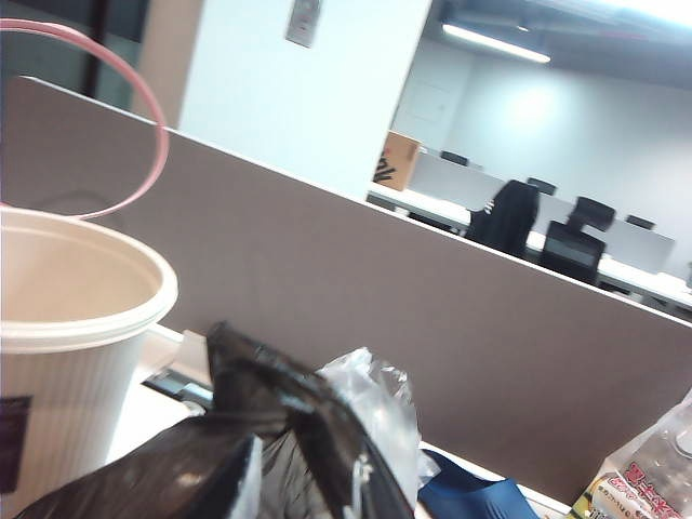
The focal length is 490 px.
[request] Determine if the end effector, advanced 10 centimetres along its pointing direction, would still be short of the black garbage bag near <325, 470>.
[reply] Yes
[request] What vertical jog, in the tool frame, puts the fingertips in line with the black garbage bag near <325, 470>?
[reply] Down by 20.3 centimetres
